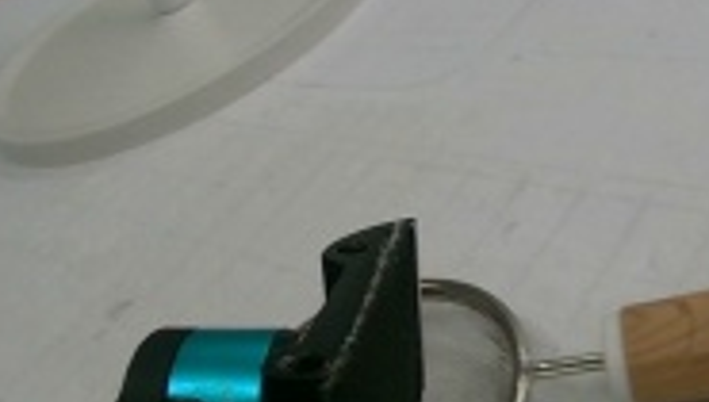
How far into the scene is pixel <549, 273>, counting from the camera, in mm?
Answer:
About 197 millimeters.
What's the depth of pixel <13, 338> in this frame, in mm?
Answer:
Roughly 288 millimeters.
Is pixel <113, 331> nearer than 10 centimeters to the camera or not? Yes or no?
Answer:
No
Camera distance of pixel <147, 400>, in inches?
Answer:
It's roughly 3 inches from the lens.
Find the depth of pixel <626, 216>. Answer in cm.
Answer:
The camera is 20 centimeters from pixel <626, 216>.
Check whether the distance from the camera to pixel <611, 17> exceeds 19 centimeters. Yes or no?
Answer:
Yes
